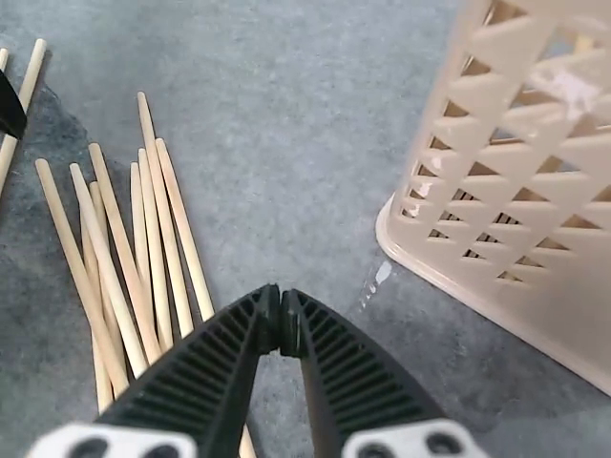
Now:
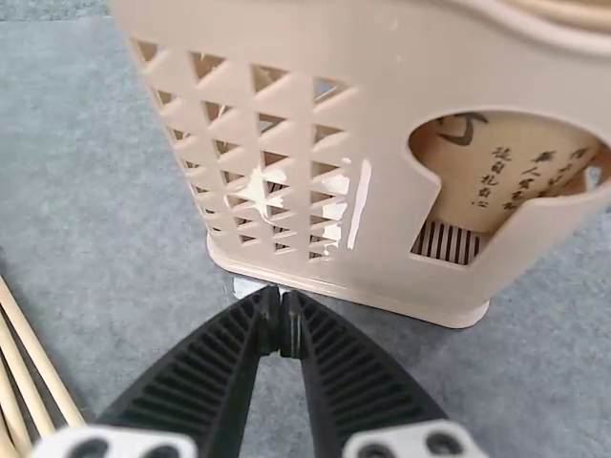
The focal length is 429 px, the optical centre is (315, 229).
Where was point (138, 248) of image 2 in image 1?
[306, 206]
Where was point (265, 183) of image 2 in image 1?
[518, 188]
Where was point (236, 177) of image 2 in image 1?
[481, 172]
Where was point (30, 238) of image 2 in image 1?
[210, 163]
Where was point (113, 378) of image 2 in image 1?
hidden
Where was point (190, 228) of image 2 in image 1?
[361, 203]
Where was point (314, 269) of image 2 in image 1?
[494, 290]
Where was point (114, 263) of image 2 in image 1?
[280, 213]
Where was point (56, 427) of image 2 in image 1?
hidden
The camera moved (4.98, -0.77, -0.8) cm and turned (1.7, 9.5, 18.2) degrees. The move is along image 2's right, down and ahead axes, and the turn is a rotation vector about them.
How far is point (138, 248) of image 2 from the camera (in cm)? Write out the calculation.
Match in image 1: (306, 206)
Lens distortion: small
With the camera's turn undone = (306, 206) rotated by (-1.7, -9.5, -18.2) degrees = (230, 234)
Disparity in x = 230 - 138 = 92 px
Pixels from centre = 230 - 315 = -85 px
Depth = (focal length * move right - pixels from centre * move ahead) / disparity = (429 * 4.98 - (-85) * (-0.8)) / 92 = (2136.42 - 68) / 92 = 2068.42 / 92 = 22.5 cm
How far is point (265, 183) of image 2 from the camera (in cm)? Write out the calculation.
Match in image 1: (518, 188)
Lens distortion: small
With the camera's turn undone = (518, 188) rotated by (-1.7, -9.5, -18.2) degrees = (418, 156)
Disparity in x = 418 - 265 = 153 px
Pixels from centre = 418 - 315 = 103 px
Depth = (focal length * move right - pixels from centre * move ahead) / disparity = (429 * 4.98 - 103 * (-0.8)) / 153 = (2136.42 - (-82.4)) / 153 = 2218.82 / 153 = 14.5 cm
